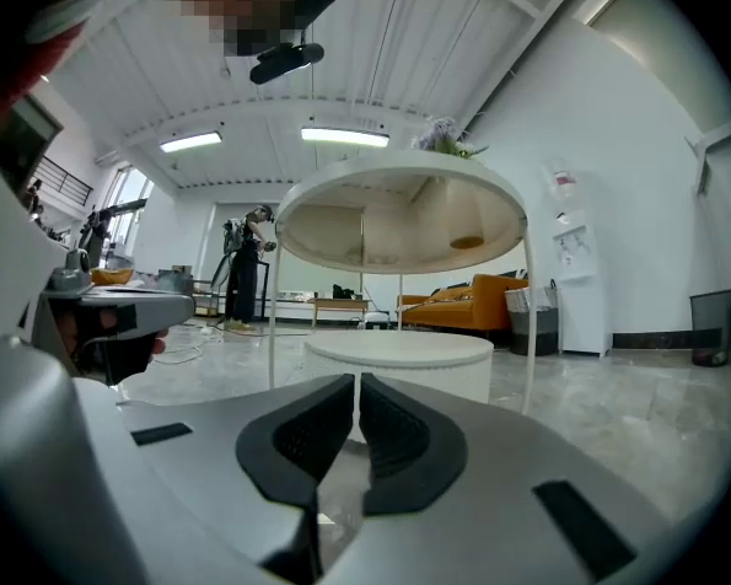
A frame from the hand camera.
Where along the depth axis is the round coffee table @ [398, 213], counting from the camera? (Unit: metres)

0.329m

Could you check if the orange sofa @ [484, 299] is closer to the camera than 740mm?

no

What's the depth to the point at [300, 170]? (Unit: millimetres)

3076mm

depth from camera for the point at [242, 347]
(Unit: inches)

41.9in

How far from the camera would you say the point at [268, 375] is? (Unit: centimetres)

65.5cm

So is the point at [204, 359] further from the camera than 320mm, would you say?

yes

